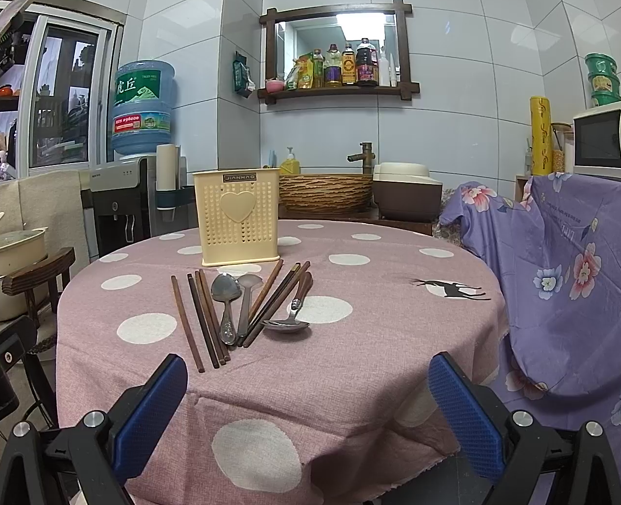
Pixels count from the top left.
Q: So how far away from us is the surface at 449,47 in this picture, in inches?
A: approximately 43.0 inches
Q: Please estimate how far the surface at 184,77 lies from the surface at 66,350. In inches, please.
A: approximately 48.6 inches
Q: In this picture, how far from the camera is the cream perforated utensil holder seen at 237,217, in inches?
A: approximately 18.7 inches
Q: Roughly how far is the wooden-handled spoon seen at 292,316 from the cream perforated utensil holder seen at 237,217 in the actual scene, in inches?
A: approximately 9.1 inches
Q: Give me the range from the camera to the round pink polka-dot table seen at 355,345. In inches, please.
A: approximately 9.9 inches
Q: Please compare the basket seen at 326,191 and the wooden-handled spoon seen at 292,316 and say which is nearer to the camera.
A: the wooden-handled spoon
